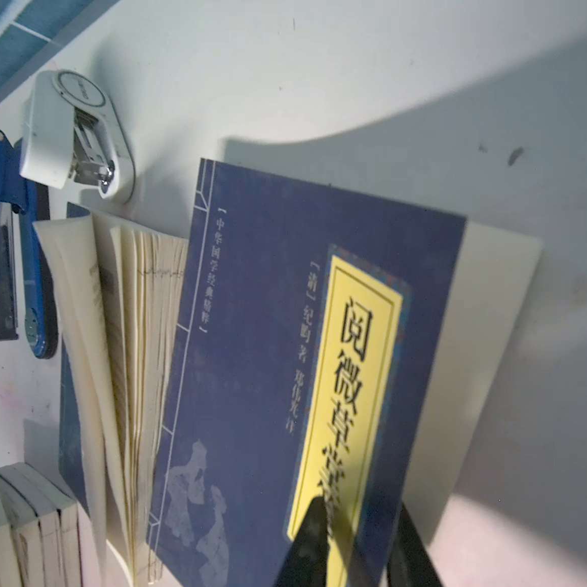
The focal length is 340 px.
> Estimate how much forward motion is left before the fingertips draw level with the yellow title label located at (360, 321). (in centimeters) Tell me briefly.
Looks like 1.9 cm.
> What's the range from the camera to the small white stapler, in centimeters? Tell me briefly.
The depth is 17.7 cm.
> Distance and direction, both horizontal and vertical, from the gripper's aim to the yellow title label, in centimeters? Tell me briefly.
Shift it 0.4 cm to the right and 4.4 cm up.
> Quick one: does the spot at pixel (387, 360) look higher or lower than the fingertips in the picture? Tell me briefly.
The spot at pixel (387, 360) is higher in the picture.
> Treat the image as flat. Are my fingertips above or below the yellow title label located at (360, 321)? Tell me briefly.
The fingertips appear below the yellow title label located at (360, 321) in the image.
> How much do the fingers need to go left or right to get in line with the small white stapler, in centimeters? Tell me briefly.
Just about 13.4 cm to the left.
